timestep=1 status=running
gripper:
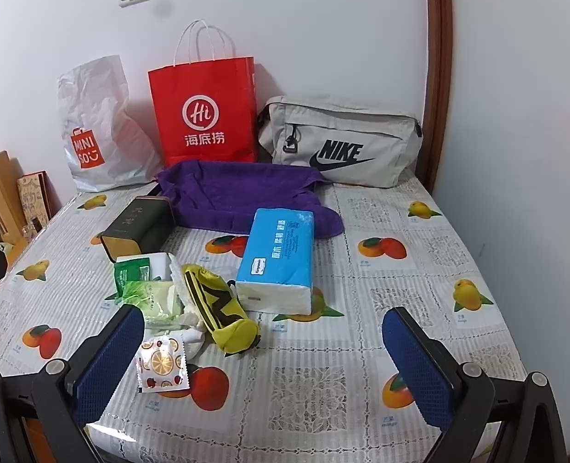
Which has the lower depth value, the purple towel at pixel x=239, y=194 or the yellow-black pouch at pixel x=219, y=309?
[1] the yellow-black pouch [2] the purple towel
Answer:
1
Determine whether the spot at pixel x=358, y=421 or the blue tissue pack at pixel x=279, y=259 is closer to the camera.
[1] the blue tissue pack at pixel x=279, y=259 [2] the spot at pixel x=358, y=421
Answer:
2
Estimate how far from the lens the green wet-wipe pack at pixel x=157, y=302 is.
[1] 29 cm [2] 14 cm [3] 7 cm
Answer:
1
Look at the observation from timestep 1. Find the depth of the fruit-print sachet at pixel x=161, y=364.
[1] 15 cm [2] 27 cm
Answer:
2
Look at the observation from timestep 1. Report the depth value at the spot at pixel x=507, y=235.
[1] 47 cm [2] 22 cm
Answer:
1
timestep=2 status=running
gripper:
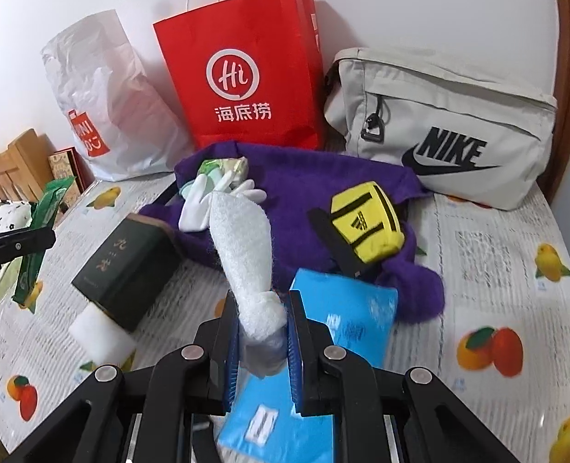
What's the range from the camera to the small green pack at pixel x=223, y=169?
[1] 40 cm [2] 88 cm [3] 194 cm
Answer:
1
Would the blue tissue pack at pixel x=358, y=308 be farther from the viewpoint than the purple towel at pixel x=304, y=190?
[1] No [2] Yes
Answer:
1
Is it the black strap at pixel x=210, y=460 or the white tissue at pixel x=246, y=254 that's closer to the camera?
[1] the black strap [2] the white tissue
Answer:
2
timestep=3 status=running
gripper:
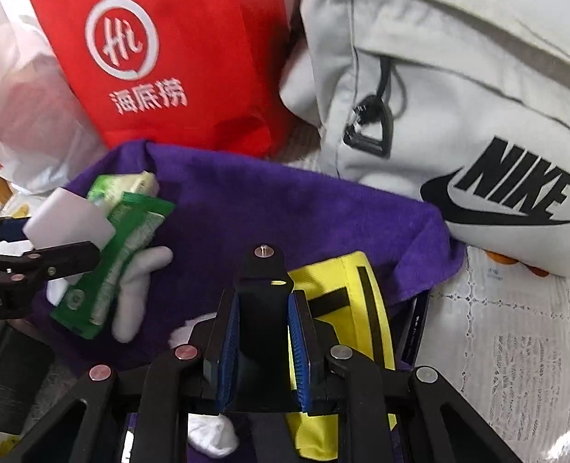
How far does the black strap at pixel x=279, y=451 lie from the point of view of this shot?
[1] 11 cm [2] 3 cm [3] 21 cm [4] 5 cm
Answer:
1
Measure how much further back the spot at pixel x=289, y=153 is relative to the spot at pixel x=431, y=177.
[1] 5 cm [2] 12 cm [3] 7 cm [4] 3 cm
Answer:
2
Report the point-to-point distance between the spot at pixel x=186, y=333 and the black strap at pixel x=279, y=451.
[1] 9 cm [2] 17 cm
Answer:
1
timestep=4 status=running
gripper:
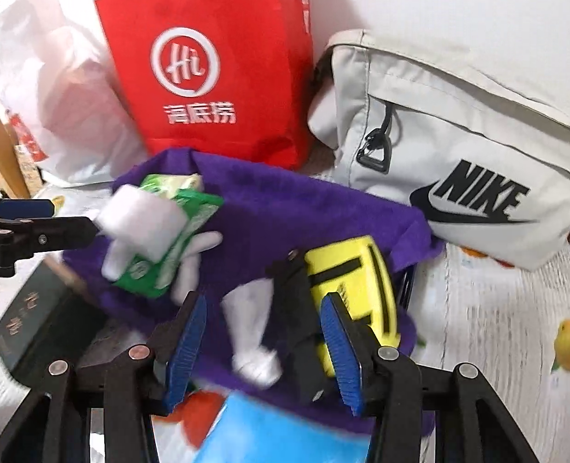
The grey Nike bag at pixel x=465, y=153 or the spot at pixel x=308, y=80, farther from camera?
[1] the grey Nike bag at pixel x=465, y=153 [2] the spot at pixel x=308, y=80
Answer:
2
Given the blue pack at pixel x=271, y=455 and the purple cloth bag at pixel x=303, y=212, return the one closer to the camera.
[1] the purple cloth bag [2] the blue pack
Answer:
2
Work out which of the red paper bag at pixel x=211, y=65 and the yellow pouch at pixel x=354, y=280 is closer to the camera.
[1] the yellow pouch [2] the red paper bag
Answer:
1
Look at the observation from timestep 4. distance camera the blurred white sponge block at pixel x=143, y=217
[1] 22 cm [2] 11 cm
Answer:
1
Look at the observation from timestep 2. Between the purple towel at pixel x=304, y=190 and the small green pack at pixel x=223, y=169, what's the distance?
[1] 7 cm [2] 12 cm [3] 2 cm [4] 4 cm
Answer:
2
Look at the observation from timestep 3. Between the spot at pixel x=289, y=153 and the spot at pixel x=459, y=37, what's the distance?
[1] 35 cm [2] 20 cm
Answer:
2
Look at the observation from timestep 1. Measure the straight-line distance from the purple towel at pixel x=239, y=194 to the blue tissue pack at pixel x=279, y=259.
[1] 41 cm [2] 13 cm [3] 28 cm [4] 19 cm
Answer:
3
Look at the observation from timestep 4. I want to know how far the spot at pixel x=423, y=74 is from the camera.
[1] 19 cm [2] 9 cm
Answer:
1
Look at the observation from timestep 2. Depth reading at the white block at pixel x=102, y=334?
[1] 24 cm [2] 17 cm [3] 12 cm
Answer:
1
